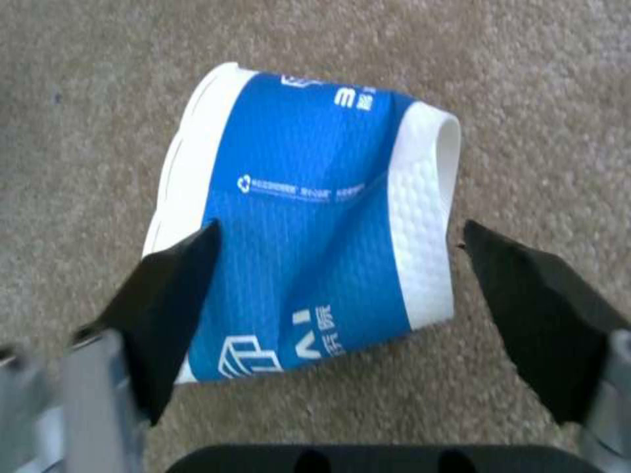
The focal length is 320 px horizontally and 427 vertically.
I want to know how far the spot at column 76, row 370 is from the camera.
roughly 2.5 in
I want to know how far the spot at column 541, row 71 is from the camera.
roughly 6.2 in
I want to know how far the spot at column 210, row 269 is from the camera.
roughly 4.8 in
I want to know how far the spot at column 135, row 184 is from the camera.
roughly 8.0 in
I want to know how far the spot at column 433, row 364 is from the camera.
roughly 5.9 in
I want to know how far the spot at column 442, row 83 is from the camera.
roughly 6.7 in
